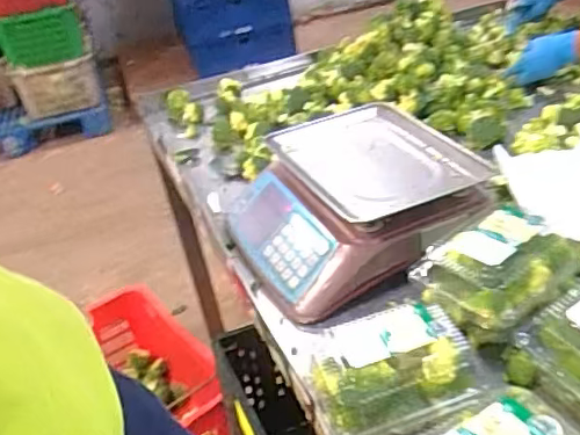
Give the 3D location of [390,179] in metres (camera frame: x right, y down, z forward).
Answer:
(0.158, -0.060, 1.004)

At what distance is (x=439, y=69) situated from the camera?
138.9 cm

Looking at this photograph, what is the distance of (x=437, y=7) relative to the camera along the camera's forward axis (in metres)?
1.49

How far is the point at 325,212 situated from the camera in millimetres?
944

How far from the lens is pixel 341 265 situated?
2.875 feet

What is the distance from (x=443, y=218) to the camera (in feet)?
2.93

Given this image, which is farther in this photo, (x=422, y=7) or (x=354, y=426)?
(x=422, y=7)

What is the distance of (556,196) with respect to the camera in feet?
3.31

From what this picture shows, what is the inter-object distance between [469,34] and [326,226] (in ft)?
3.55

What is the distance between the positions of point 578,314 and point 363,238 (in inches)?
12.22

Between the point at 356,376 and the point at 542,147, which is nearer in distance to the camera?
the point at 356,376

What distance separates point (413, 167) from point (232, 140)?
52.5 cm

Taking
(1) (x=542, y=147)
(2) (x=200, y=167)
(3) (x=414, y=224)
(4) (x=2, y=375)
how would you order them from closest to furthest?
(4) (x=2, y=375), (3) (x=414, y=224), (1) (x=542, y=147), (2) (x=200, y=167)

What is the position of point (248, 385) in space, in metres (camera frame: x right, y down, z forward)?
(-0.084, 0.352, 1.383)

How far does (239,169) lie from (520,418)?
2.701 feet

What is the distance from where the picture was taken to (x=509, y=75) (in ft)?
4.80

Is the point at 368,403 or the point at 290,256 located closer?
the point at 368,403

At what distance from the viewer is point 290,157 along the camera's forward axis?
1074 mm

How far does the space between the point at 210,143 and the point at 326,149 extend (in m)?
0.44

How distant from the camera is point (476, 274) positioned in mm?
714

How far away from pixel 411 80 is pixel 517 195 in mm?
476

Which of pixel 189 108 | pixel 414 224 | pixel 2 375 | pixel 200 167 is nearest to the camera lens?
pixel 2 375

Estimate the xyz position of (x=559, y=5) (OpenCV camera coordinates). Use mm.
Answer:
(672, -530, 1548)
